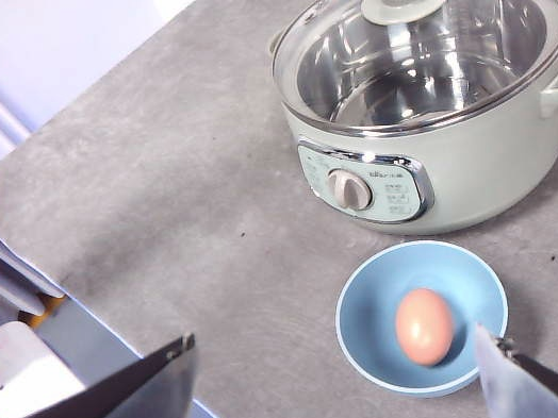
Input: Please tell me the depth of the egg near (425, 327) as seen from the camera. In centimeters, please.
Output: Approximately 34.9 centimeters
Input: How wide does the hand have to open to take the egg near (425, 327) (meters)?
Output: Approximately 0.042 meters
